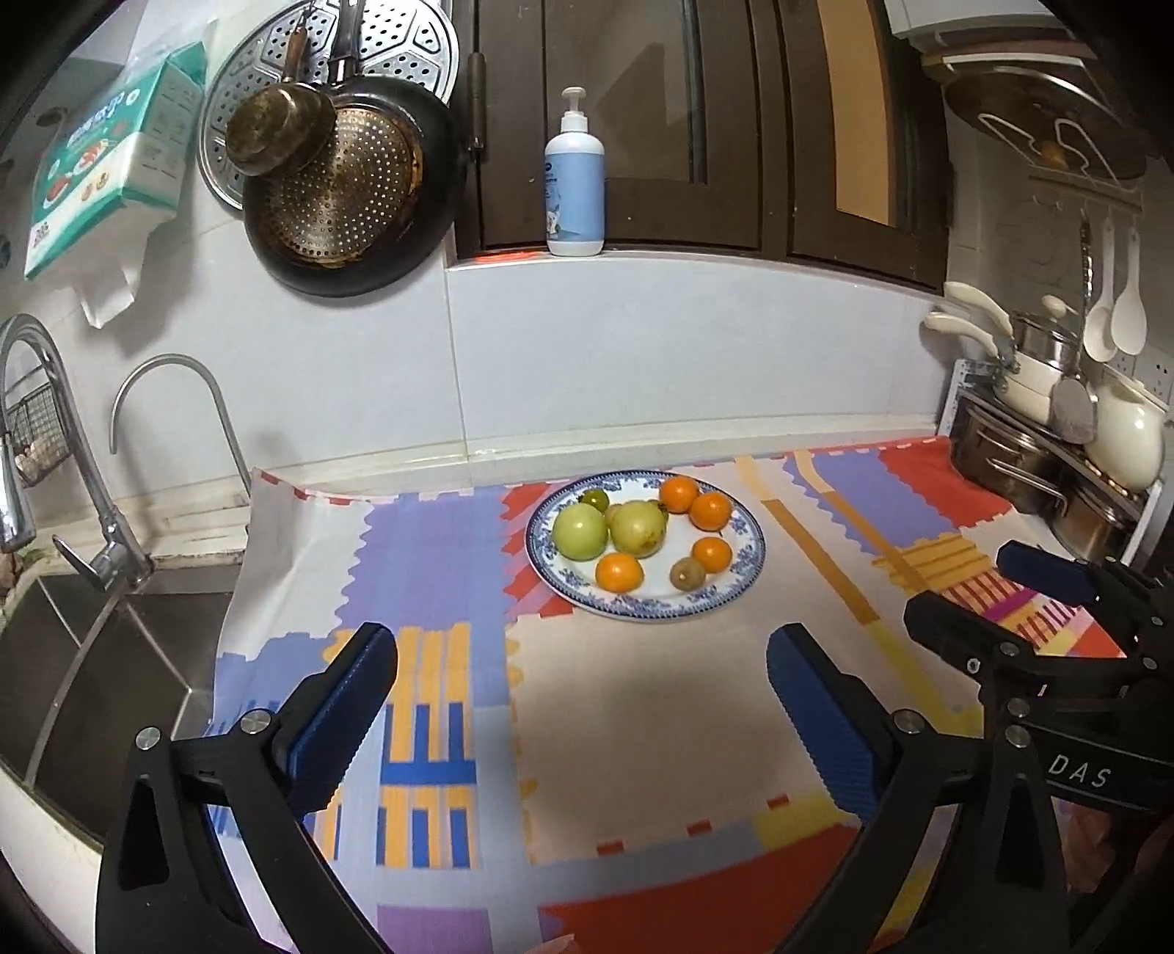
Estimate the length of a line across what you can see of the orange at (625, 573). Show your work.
Actual span ≈ 3.8 cm
Opposite edges: (595, 573), (643, 573)
Apparent span = 643 − 595 = 48 px
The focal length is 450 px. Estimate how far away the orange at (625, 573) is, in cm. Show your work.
Depth = focal length × actual span ÷ apparent span = 450 × 3.8 ÷ 48 = 35.6 cm
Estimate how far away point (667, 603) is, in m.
0.336
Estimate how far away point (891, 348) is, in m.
0.495
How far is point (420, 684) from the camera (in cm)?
28.5
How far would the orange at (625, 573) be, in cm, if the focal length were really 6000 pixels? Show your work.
Depth = focal length × actual span ÷ apparent span = 6000 × 3.8 ÷ 48 = 475.0 cm
